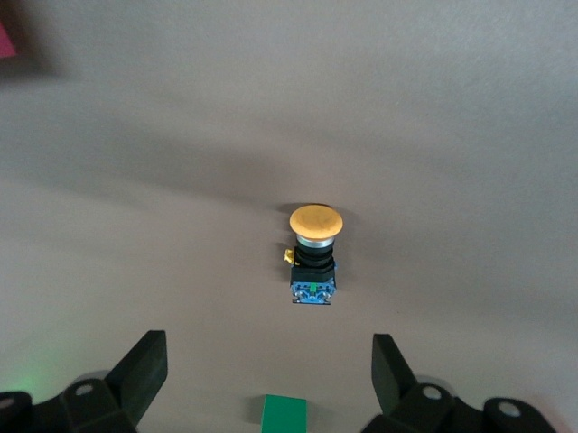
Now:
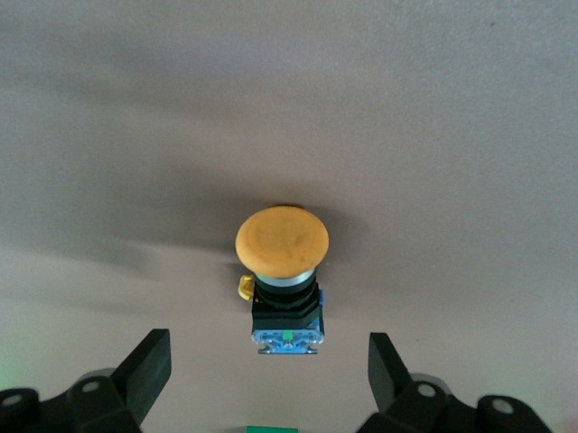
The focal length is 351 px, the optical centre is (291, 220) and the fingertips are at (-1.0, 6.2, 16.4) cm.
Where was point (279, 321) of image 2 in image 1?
[309, 275]
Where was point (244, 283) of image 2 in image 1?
[288, 253]
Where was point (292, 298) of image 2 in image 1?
[318, 257]
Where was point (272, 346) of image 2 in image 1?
[302, 297]
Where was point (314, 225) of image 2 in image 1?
[335, 214]
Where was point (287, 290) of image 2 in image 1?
[316, 250]
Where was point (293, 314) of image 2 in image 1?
[318, 270]
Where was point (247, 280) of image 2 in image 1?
[289, 252]
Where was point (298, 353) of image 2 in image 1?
[318, 303]
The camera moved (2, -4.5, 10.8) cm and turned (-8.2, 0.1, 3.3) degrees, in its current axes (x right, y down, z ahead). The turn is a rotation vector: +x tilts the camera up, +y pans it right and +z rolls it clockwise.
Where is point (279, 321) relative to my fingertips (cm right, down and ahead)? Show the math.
In image 1: (309, 275)
Lens distortion: small
With the camera's turn undone = (309, 275) rotated by (8.2, -0.1, -3.3) degrees = (310, 223)
Shift in y = 223 - 321 = -98 px
Pixels from centre = 223 - 220 = 3 px
Depth = (focal length · move down - pixels from centre · move ahead) / shift = (351 · (-4.5) - 3 · 10.8) / (-98) = (-1579.5 - 32.4) / (-98) = -1611.9 / (-98) = 16.4 cm
Right of the camera = (x - centre x) · depth / focal length = (279 - 291) · 16.4 / 351 = -0.6 cm
Down from the camera = (y - centre y) · depth / focal length = (321 - 220) · 16.4 / 351 = 4.7 cm
From the fingertips = (right, down, depth) - fingertips = (-0.6, 4.7, 16.4) - (-1.0, 6.2, 16.4) = (0.4, -1.5, 0.0) cm
Between the fingers? maybe
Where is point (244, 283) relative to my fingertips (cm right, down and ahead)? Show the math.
In image 1: (288, 253)
Lens distortion: small
With the camera's turn undone = (288, 253) rotated by (8.2, -0.1, -3.3) degrees = (288, 203)
Shift in y = 203 - 283 = -80 px
Pixels from centre = 203 - 220 = -17 px
Depth = (focal length · move down - pixels from centre · move ahead) / shift = (351 · (-4.5) - (-17) · 10.8) / (-80) = (-1579.5 - (-183.6)) / (-80) = -1395.9 / (-80) = 17.4 cm
Right of the camera = (x - centre x) · depth / focal length = (244 - 291) · 17.4 / 351 = -2.3 cm
Down from the camera = (y - centre y) · depth / focal length = (283 - 220) · 17.4 / 351 = 3.1 cm
From the fingertips = (right, down, depth) - fingertips = (-2.3, 3.1, 17.4) - (-1.0, 6.2, 16.4) = (-1.3, -3.1, 1.0) cm
Between the fingers? no
